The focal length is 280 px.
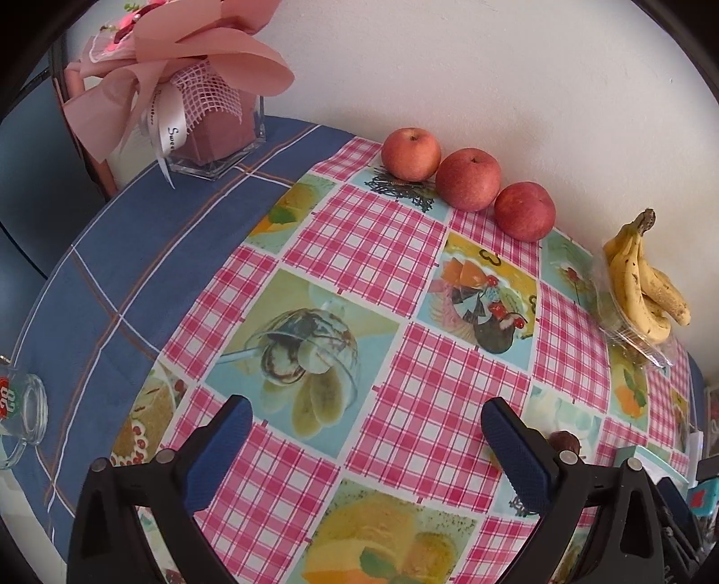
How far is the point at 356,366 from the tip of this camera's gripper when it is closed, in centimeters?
7.0

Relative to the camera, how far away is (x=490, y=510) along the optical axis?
0.160m

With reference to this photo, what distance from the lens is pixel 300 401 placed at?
0.608ft

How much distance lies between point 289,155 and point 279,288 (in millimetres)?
209

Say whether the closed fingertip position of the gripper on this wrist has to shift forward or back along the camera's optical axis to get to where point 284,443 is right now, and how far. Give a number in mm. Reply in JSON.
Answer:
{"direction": "forward", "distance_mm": 40}

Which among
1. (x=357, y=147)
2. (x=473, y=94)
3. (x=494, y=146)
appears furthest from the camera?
(x=357, y=147)

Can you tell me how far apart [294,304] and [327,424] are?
97 mm

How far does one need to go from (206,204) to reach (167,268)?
0.295 feet

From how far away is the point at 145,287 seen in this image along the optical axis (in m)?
0.205

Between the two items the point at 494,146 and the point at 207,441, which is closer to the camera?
the point at 207,441

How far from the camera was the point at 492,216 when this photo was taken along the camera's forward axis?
0.305 metres

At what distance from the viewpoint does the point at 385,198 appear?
0.278 meters

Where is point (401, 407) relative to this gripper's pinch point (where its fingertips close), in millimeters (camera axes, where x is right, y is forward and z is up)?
(27, 61, -31)

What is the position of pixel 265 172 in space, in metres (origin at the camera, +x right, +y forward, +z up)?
(-0.120, 0.288, 0.175)

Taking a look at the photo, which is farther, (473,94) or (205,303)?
(473,94)

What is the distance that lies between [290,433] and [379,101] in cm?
40.5

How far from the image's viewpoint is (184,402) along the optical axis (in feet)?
0.557

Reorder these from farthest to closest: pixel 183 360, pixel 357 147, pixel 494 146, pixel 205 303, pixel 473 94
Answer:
pixel 357 147, pixel 494 146, pixel 473 94, pixel 205 303, pixel 183 360

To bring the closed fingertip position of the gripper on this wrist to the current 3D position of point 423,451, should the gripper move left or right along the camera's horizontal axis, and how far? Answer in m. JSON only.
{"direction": "right", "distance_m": 0.043}

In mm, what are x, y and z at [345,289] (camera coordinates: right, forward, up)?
(-15, 226, 22)

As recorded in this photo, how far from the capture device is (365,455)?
0.174m

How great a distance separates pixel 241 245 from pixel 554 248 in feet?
1.240

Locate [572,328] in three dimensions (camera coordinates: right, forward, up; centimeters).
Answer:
(22.8, 23.9, -1.3)

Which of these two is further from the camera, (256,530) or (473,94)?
(473,94)

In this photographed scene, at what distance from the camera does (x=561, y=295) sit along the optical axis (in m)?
0.264

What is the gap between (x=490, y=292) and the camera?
240 mm

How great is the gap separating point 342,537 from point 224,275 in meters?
0.230
